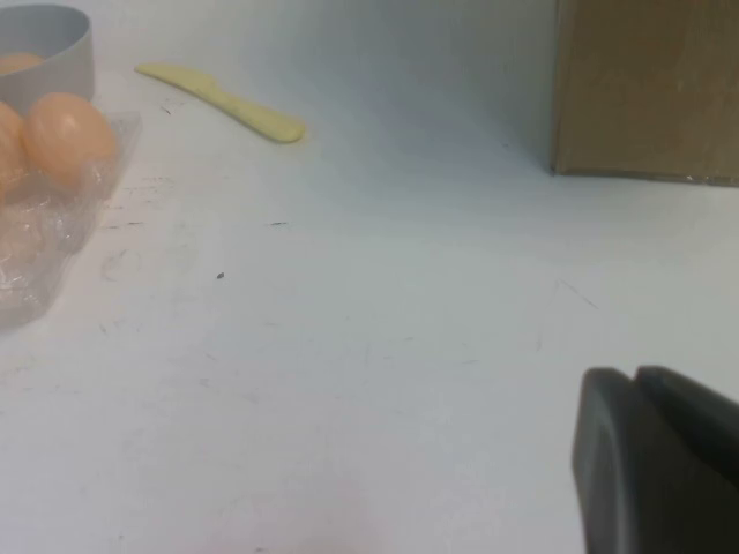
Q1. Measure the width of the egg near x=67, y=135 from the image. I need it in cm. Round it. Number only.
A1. 5

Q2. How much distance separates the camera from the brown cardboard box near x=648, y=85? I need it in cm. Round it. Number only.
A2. 34

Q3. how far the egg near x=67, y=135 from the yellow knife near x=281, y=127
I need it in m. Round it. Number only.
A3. 0.12

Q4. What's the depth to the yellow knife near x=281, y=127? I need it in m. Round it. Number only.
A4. 0.43

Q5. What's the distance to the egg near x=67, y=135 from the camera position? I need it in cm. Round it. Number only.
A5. 38

